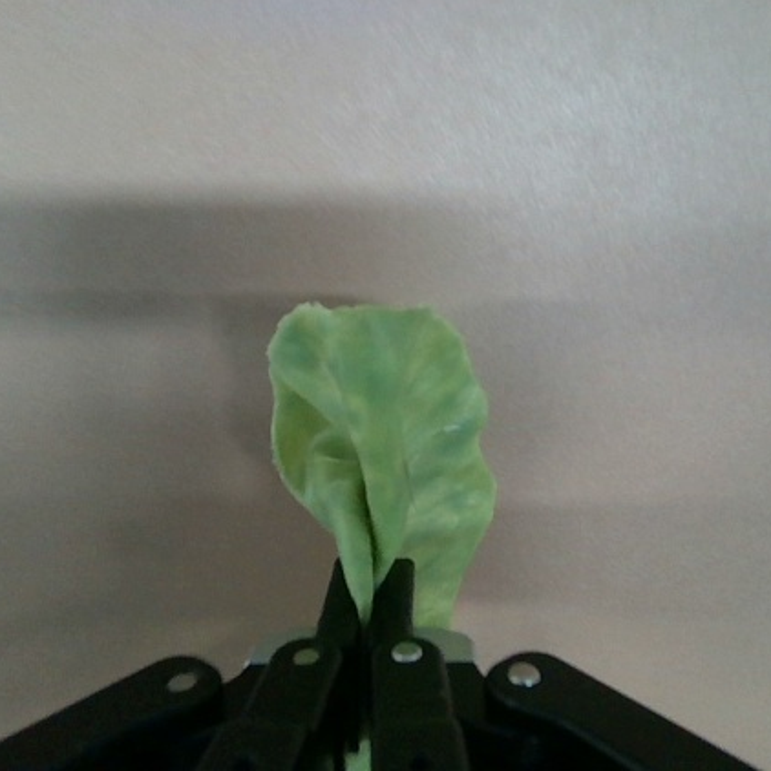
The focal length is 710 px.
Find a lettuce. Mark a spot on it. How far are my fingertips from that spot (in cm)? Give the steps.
Where the fingertips would meet: at (373, 592), depth ≈ 16.4 cm
Lettuce: at (380, 443), depth ≈ 14.4 cm
Ahead = object depth − fingertip depth = 14.4 − 16.4 = -2.0 cm
Right of the fingertips ≈ 0.3 cm
Down from the fingertips ≈ -3.8 cm
Distance = √(ahead² + right² + down²) = √((-2.0)² + 0.3² + (-3.8)²) = 4.3 cm
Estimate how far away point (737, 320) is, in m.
0.182
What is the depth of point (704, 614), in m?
0.199
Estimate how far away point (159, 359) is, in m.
0.176
